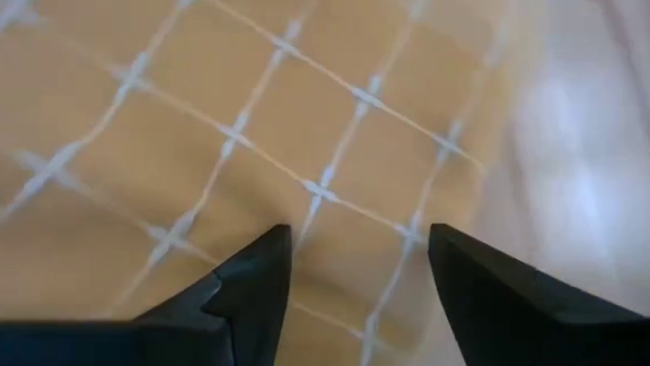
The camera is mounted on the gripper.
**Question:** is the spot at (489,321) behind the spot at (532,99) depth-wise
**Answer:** no

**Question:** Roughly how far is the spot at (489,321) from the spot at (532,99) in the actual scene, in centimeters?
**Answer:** 11.6 centimeters

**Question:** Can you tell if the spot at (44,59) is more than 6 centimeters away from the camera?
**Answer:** yes

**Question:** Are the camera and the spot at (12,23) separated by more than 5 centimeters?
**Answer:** yes

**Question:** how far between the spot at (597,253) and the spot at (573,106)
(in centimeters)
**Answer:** 6.5 centimeters

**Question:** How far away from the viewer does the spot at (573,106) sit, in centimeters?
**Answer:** 16.4 centimeters

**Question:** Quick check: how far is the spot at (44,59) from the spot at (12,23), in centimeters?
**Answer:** 1.1 centimeters

